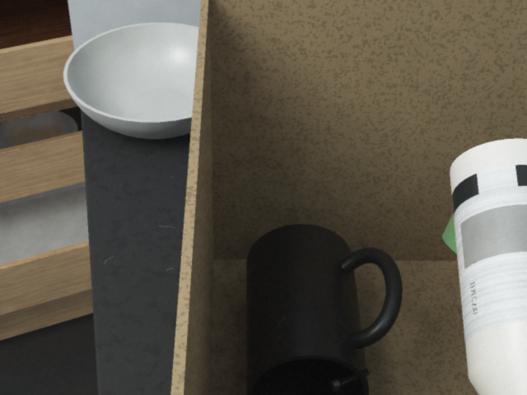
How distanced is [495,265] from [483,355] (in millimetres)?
43

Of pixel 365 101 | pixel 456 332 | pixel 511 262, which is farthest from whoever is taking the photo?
pixel 456 332

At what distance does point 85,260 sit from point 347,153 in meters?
1.173

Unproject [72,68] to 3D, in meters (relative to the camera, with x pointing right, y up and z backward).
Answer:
(-0.166, 0.112, -0.800)

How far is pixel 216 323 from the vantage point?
630mm

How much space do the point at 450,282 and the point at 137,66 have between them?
1.189 feet

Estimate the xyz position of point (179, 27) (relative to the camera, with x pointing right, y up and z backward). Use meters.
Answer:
(-0.078, 0.157, -0.850)

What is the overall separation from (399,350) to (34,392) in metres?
1.275

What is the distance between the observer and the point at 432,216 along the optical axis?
0.653m

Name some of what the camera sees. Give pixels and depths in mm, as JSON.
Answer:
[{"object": "bowl", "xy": [137, 79], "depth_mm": 848}]

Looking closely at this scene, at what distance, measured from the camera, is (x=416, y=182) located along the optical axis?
2.073ft

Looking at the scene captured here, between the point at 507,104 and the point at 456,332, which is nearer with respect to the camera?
the point at 507,104

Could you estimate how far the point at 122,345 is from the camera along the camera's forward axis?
61.8 centimetres

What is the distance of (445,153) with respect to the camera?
0.616m

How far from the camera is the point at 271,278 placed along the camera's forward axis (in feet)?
1.868

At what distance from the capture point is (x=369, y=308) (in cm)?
64.4

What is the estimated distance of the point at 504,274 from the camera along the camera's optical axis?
1.416 ft
